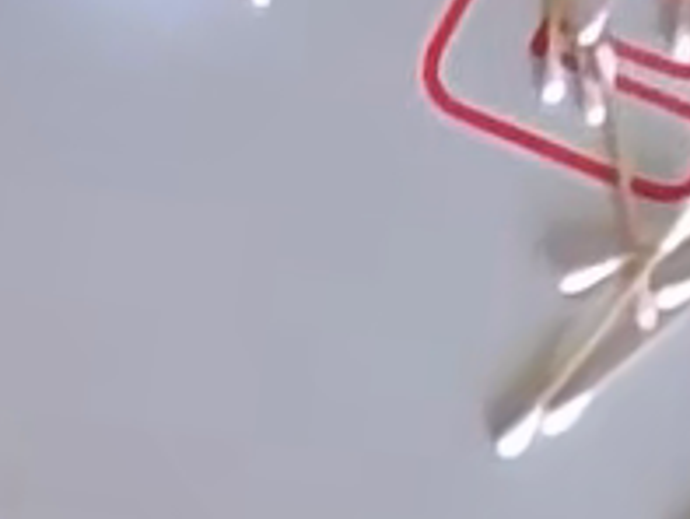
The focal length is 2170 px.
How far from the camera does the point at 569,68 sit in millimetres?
502

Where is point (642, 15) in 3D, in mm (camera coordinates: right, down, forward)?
(69, -57, 511)

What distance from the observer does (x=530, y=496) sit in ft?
1.489

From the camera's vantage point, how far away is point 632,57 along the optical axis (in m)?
0.506

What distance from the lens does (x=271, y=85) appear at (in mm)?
502

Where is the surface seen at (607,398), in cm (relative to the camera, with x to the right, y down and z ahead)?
(5.5, 2.9, 46.2)

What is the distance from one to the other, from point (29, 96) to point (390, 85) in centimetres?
8.7

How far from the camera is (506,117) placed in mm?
499

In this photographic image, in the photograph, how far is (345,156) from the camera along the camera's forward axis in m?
0.491

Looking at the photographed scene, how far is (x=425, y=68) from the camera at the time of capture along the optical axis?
0.501 meters

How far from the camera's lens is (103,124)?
1.667 feet

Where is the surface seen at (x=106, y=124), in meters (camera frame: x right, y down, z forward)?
(-0.056, -0.032, 0.508)

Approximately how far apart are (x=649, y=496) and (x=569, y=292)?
0.156 feet

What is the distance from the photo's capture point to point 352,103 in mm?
498
